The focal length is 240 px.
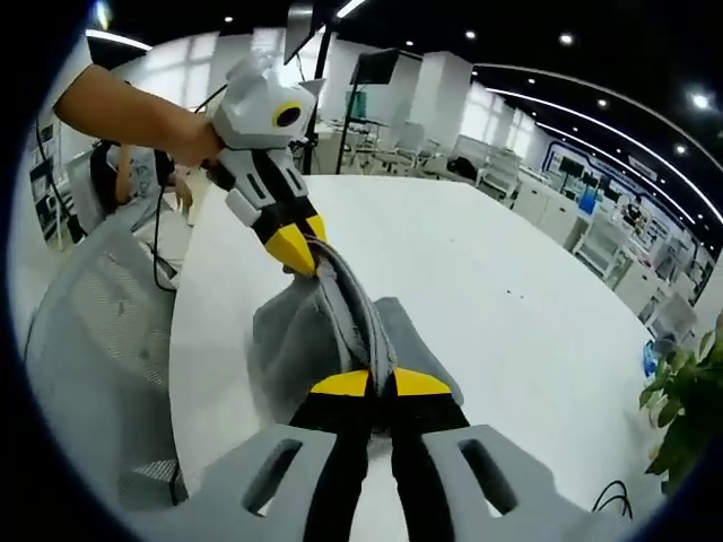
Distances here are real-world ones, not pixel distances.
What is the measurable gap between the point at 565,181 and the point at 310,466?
611.1 centimetres

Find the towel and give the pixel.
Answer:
(328, 328)

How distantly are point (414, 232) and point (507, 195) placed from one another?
2450 millimetres

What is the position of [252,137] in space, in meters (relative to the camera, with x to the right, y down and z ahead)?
(-0.103, -0.109, 0.164)

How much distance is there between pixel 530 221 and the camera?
2.26 meters

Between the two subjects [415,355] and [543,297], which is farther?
[543,297]

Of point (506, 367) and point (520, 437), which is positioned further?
point (506, 367)

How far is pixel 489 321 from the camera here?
368mm

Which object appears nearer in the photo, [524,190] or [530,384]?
[530,384]

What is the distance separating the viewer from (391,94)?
4.02m

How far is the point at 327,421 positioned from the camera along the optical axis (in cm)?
6.4

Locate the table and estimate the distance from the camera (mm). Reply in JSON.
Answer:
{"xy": [497, 305], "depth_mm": 405}

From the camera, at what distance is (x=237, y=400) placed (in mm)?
198

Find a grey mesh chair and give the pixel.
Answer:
(96, 328)

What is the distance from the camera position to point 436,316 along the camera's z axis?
0.36 metres

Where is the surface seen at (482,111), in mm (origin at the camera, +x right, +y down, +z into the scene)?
(2602, -3685, 4433)

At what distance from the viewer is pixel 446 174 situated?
97.17 inches

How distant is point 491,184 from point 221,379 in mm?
2986

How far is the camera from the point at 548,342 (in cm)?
34.1

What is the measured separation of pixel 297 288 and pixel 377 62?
80.57 inches
